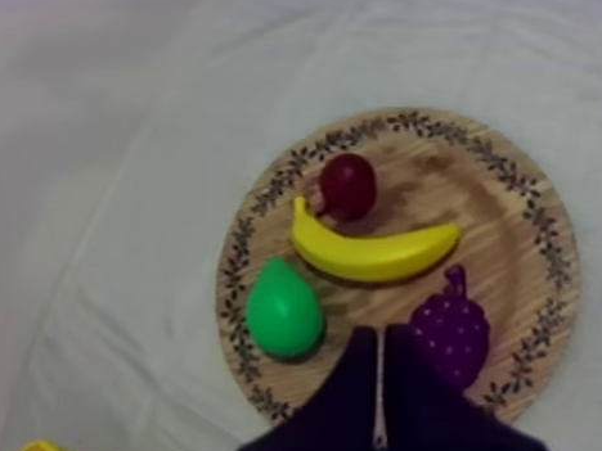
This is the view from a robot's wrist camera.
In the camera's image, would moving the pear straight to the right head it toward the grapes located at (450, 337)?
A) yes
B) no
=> A) yes
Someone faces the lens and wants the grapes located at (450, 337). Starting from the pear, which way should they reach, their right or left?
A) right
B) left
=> B) left
